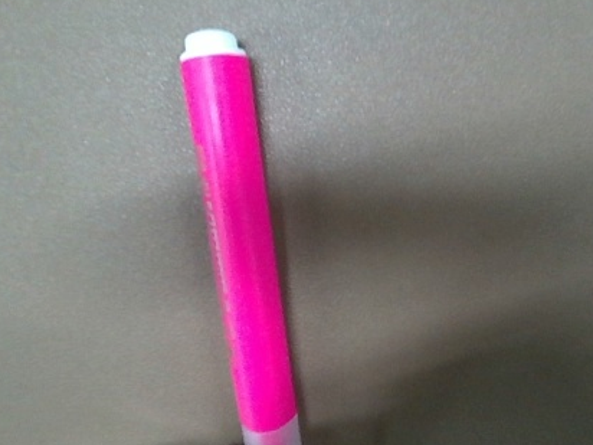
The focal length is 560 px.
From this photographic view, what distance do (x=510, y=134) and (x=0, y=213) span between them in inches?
4.99

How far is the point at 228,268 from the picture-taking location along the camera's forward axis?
13.3 centimetres

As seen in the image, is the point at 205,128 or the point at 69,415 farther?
the point at 69,415

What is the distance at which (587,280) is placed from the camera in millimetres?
137

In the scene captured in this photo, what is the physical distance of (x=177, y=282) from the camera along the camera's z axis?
145 mm

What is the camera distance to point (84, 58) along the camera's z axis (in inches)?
5.38

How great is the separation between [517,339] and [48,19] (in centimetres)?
13.8

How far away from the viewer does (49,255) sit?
0.480 feet

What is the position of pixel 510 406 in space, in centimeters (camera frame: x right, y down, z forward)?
(5.9, 5.1, 14.5)

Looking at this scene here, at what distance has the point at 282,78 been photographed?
134mm

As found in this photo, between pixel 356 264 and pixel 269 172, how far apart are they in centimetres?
3.1

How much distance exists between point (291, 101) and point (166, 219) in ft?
0.140

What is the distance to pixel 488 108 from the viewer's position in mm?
131

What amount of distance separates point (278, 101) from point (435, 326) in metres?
0.069

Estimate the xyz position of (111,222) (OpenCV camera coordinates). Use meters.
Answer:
(-0.046, 0.000, 0.144)

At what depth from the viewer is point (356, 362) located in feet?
0.478

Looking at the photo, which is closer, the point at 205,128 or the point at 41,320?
the point at 205,128

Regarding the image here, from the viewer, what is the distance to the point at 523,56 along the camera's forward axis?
128 mm

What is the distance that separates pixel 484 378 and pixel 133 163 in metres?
0.106

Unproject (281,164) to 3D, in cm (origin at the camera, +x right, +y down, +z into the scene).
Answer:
(-0.3, -1.4, 13.8)
